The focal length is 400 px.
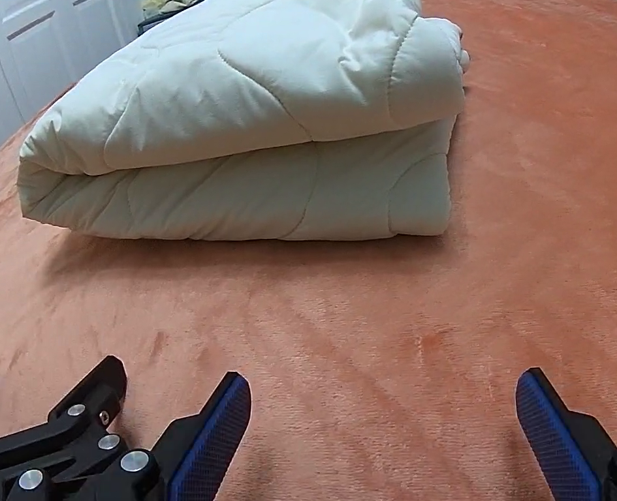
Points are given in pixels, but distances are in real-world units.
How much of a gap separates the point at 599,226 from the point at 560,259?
43mm

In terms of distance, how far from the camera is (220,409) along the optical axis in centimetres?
10.0

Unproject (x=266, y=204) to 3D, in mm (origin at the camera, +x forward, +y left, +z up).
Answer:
(203, 22, 23)

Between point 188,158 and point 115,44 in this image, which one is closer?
point 188,158

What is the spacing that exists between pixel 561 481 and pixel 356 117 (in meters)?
0.151

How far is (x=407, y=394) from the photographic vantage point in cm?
14.4

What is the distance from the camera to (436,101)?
0.516 feet

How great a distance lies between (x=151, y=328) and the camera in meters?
0.192

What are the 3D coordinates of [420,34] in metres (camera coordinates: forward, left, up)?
(0.147, -0.042, 0.091)

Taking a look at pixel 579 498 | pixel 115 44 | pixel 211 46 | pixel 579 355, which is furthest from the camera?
pixel 115 44

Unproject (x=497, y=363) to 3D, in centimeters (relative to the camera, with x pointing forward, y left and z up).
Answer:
(14.4, -7.4, -4.5)

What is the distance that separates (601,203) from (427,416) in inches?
6.71

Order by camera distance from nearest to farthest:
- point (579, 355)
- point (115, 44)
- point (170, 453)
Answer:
1. point (170, 453)
2. point (579, 355)
3. point (115, 44)

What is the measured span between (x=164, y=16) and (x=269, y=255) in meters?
1.958

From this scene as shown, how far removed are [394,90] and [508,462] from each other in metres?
0.151

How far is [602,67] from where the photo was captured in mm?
358

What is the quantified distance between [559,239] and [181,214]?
0.202 meters

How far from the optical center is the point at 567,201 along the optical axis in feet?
0.657

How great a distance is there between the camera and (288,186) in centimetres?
20.0

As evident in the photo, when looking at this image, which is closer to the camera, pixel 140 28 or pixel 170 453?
pixel 170 453

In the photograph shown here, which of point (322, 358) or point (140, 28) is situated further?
point (140, 28)

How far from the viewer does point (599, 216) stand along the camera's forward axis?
187mm

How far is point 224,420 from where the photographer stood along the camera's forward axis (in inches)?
3.95
